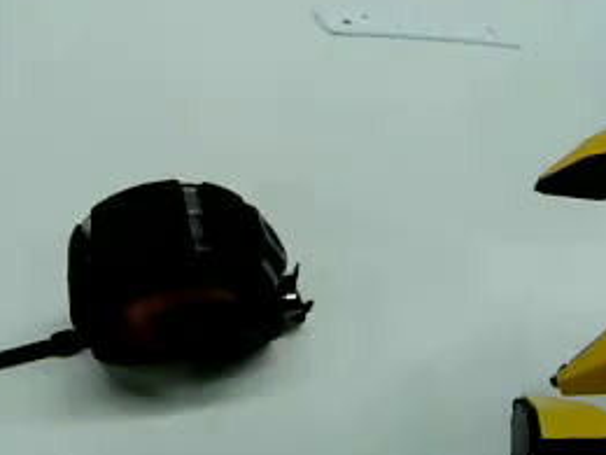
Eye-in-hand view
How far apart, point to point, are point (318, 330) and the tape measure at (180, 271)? Just about 10.5 cm.
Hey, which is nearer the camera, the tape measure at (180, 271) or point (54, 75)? The tape measure at (180, 271) is closest.
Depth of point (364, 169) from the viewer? 34.1 cm from the camera.
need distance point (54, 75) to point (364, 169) I'd say 24.4 cm.
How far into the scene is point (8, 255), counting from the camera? The depth is 23.1 cm.
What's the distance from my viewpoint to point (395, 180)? Around 34.0 cm.
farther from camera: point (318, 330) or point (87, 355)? The farther one is point (318, 330).
